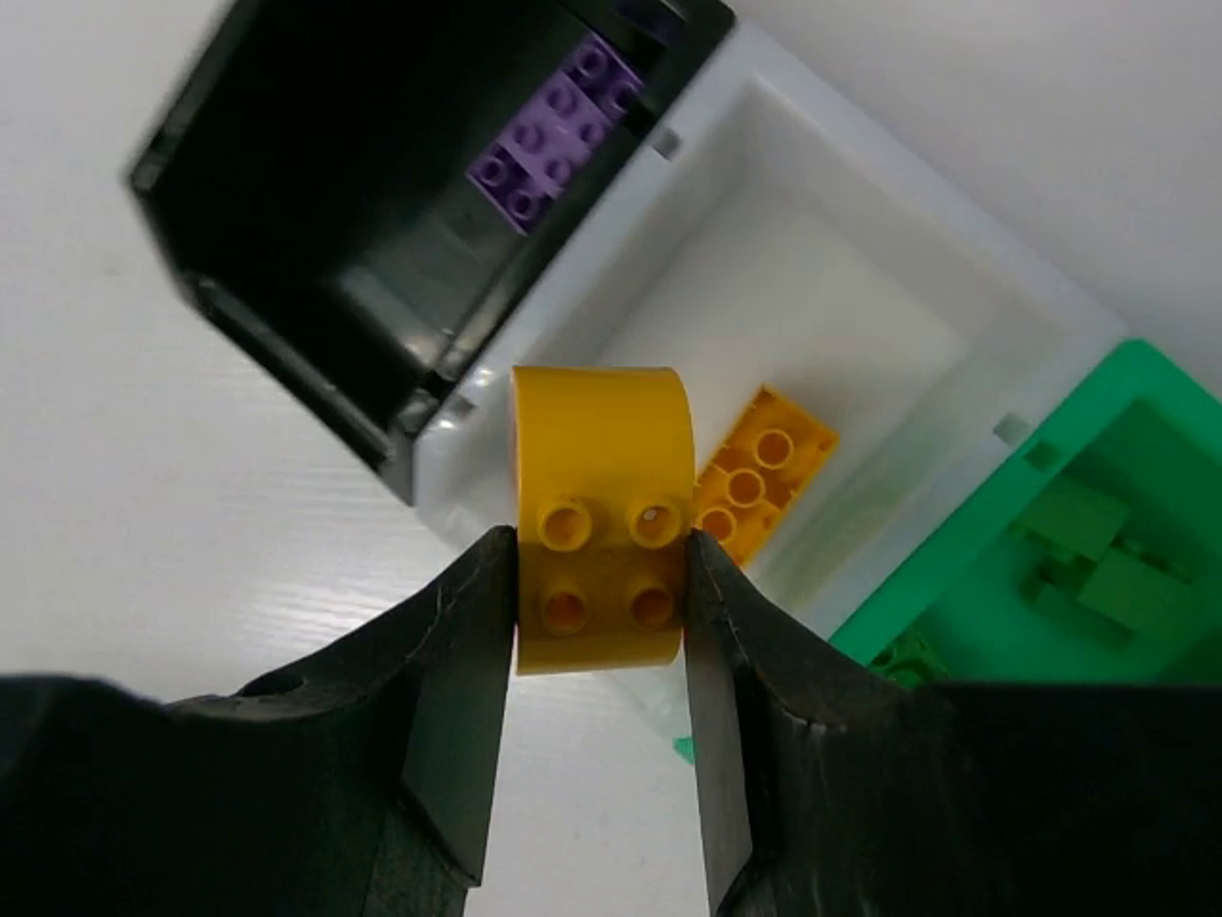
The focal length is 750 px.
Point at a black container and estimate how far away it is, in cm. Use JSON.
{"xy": [270, 287], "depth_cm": 27.6}
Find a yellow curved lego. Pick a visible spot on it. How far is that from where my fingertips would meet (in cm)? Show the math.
Where the fingertips would meet: pixel (599, 548), depth ~ 14.9 cm
Yellow curved lego: pixel (602, 505), depth ~ 13.5 cm
Forward = object depth - fingertip depth = 13.5 - 14.9 = -1.4 cm
Right of the fingertips ~ 0.1 cm
Down from the fingertips ~ -0.9 cm
Straight-line distance = sqrt(forward**2 + right**2 + down**2) = sqrt((-1.4)**2 + 0.1**2 + (-0.9)**2) = 1.7 cm
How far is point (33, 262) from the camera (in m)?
0.318
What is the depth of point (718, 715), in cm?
8.4
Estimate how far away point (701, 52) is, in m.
0.186
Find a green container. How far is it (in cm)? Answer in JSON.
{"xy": [1146, 373], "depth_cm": 17.5}
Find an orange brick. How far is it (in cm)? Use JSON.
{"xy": [764, 469], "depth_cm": 24.9}
